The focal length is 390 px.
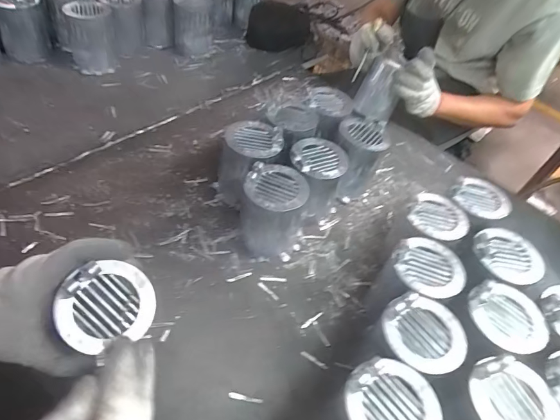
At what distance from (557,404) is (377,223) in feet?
1.129

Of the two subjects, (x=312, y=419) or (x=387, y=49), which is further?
(x=387, y=49)

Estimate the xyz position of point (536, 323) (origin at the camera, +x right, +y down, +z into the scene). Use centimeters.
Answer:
(28.8, 12.8, 45.1)

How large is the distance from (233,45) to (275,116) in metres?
0.497

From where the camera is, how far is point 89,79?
2.708 feet

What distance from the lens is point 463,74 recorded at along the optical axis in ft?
3.048

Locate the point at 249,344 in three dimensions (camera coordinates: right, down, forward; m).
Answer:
(-0.039, 0.170, 0.496)

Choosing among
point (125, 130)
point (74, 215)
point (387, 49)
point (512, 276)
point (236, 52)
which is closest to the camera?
point (512, 276)

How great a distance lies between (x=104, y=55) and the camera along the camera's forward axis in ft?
2.591

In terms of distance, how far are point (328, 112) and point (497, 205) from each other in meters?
0.302

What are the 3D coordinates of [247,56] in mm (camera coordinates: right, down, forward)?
(-83, -391, 1008)

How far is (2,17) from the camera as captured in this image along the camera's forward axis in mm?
722

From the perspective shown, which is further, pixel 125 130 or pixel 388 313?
pixel 125 130

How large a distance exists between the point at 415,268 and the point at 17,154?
24.59 inches

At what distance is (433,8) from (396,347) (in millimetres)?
843

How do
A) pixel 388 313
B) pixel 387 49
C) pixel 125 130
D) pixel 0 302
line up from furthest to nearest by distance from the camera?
1. pixel 387 49
2. pixel 125 130
3. pixel 388 313
4. pixel 0 302

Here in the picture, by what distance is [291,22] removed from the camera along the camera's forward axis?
39.88 inches

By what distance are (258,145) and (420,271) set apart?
0.282 metres

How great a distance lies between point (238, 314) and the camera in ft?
1.707

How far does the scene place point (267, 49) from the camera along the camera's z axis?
102.5 cm

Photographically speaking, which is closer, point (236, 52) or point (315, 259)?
point (315, 259)

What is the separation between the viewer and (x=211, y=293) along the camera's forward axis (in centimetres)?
53.3

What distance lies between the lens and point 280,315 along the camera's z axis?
528 millimetres
